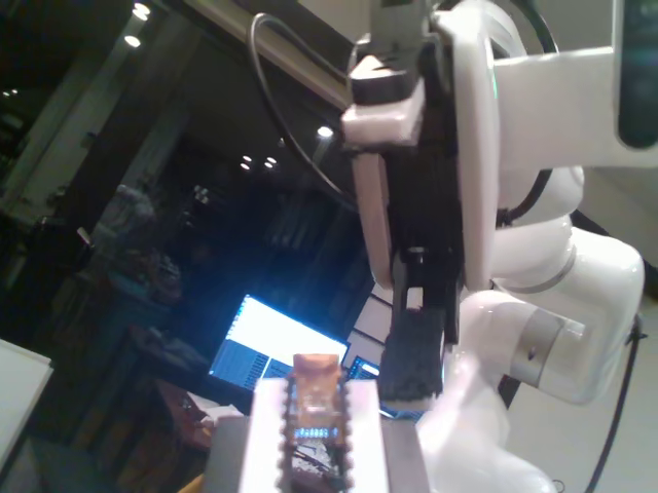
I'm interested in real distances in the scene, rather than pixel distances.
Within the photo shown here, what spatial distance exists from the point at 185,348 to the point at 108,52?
1.338m

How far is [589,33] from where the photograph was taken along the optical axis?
2212 millimetres

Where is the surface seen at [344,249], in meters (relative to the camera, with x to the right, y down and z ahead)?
(0.074, -0.011, 3.163)

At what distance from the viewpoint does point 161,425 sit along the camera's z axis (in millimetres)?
2448

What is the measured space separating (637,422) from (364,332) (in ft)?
4.212

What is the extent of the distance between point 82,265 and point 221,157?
781mm

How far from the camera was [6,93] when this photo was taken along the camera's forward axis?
2.649m

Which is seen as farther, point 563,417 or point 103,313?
point 563,417

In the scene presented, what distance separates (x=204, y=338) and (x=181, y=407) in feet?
2.526

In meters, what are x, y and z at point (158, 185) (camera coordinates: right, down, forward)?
(-0.775, -0.298, 2.843)

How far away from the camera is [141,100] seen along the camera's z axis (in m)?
2.789

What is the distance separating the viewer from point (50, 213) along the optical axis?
2.675 m

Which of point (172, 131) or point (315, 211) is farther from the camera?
point (315, 211)

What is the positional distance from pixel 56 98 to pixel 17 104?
0.500 feet

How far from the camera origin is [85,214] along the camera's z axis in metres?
2.723

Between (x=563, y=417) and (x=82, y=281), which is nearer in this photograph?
(x=82, y=281)

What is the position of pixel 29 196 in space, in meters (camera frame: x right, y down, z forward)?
(-1.264, -0.229, 2.656)

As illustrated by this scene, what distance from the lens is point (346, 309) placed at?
3081 mm

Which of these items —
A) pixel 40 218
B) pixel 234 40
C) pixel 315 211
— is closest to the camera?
pixel 40 218

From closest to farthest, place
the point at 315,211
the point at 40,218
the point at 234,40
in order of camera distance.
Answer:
the point at 40,218
the point at 234,40
the point at 315,211

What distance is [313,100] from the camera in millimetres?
2995

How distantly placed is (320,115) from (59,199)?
1.238 meters

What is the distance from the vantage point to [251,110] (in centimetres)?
297.1
